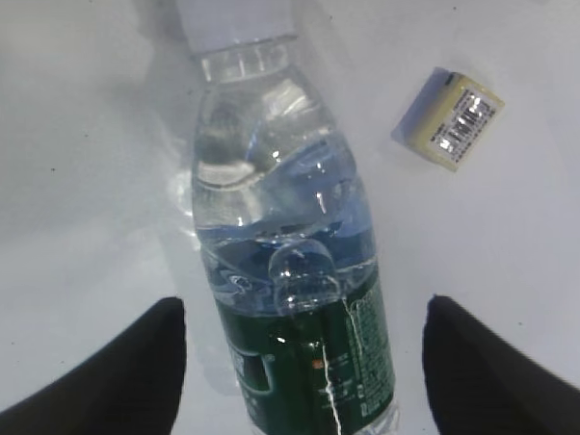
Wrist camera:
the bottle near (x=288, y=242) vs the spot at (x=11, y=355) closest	bottle near (x=288, y=242)
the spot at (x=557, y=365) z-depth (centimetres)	24.6
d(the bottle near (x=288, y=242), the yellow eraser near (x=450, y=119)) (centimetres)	8.2
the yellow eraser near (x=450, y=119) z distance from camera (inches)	6.9
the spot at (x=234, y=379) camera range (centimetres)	22.4
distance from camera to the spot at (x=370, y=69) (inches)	6.9
